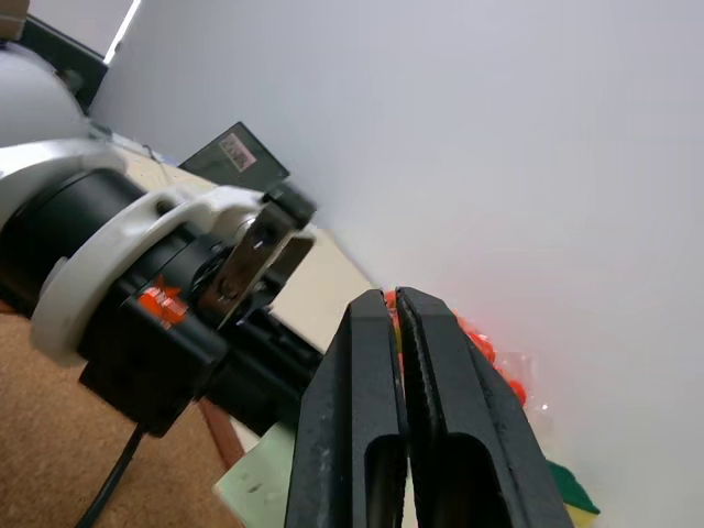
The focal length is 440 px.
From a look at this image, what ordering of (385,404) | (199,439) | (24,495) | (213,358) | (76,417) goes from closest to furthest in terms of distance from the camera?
1. (385,404)
2. (213,358)
3. (24,495)
4. (76,417)
5. (199,439)

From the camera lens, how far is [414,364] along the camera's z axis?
2.95 inches

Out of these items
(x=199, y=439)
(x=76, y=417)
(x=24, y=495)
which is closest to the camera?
(x=24, y=495)

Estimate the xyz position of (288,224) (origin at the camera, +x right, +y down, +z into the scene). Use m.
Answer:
(-0.016, -0.011, 0.121)

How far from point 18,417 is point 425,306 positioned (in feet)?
0.743

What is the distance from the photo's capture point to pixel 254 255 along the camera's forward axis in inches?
4.81

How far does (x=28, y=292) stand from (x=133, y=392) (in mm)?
46

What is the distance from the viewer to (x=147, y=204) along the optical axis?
0.121 metres

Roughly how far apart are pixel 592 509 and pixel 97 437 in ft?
1.754

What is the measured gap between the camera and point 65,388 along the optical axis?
9.44 inches

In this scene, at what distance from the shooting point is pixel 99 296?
0.113 metres

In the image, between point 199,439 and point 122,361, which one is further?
point 199,439

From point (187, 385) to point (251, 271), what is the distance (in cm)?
3.5

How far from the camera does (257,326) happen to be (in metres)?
0.150

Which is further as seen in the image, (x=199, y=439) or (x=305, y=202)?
(x=199, y=439)

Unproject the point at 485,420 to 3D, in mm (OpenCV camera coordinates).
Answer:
(20, 22, 61)

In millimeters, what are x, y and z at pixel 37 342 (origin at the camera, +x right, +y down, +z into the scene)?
(-82, 21, 115)

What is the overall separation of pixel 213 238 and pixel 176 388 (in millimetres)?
48

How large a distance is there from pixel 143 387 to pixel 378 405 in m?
0.082

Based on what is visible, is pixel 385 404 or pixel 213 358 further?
pixel 213 358

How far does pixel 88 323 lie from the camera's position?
11.5cm

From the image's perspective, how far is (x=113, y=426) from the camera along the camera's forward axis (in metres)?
0.238

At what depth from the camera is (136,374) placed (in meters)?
0.115
